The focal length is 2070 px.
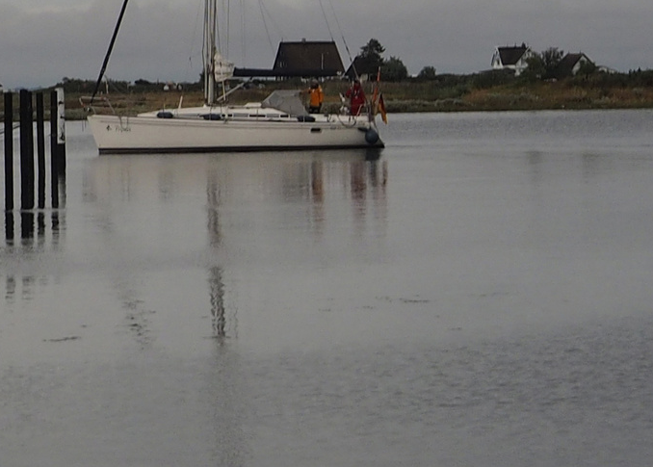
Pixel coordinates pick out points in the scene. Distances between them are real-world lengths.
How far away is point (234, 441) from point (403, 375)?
384 cm

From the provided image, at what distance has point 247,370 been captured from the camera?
757 inches

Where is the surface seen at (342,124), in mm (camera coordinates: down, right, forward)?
(-4149, 595, 79708)

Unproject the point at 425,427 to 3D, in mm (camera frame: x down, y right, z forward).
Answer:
(1486, 758, 15951)

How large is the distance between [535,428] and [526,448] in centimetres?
88

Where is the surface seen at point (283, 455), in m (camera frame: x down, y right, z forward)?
(1.58, -0.30, 14.71)

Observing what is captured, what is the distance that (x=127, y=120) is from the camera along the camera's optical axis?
258 feet

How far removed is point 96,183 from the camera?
194ft

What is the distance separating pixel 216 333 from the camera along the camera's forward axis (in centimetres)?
2216

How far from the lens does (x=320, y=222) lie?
1620 inches

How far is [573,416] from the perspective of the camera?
16.4m

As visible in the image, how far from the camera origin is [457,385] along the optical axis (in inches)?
715

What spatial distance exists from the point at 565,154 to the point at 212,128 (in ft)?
45.0

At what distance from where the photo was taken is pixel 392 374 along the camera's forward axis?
746 inches

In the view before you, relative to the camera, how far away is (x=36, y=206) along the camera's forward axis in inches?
1826

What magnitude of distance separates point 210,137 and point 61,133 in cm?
1663
